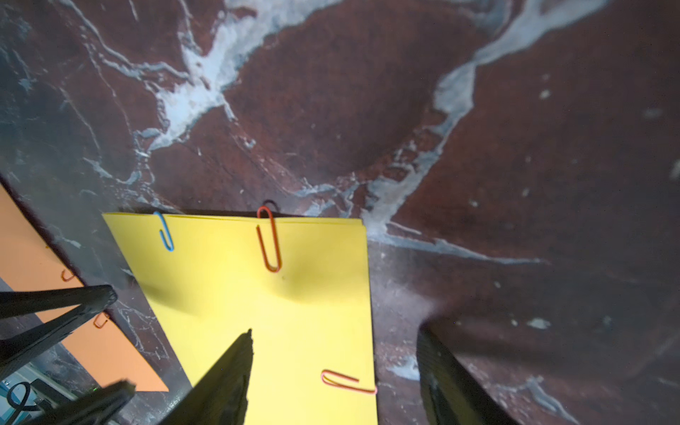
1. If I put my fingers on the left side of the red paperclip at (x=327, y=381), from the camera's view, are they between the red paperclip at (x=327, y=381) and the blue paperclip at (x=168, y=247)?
yes
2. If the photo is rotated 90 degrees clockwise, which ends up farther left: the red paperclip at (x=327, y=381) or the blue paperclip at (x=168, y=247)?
the red paperclip
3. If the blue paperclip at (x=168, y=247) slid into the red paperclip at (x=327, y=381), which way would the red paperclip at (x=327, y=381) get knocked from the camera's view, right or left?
right
